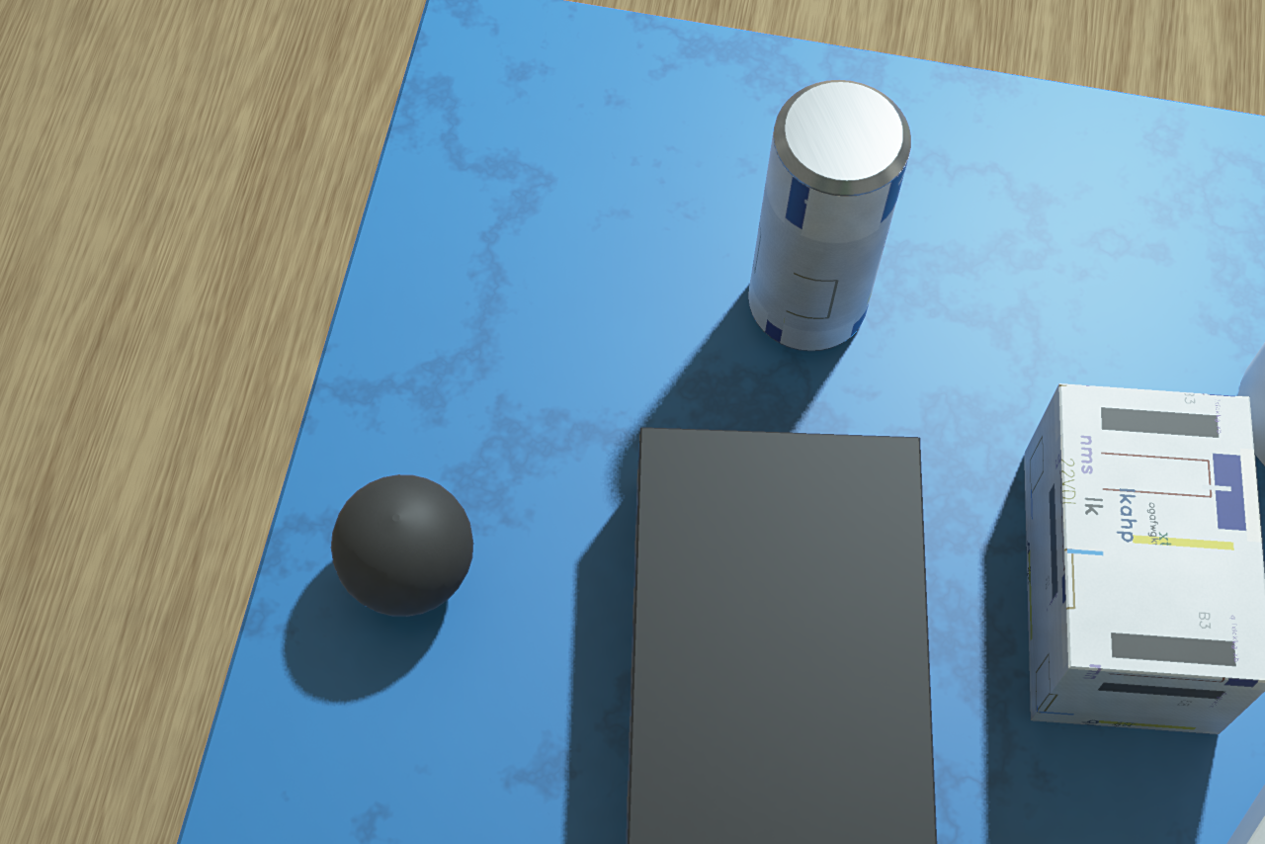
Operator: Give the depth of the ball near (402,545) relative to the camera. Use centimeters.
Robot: about 72.2 centimeters
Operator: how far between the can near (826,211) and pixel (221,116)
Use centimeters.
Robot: about 127.9 centimeters
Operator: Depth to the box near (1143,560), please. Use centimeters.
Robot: about 71.2 centimeters
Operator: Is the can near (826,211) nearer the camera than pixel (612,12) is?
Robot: yes
